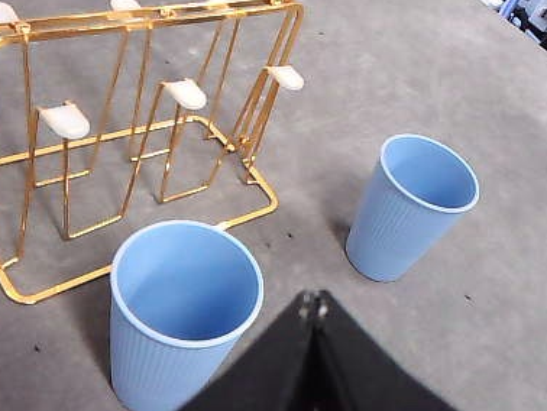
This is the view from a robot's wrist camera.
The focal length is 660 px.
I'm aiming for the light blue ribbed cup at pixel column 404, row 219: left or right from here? right
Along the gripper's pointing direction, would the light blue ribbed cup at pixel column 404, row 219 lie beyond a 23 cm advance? yep
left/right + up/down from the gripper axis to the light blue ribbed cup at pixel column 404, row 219 right 6.8 cm; down 12.7 cm
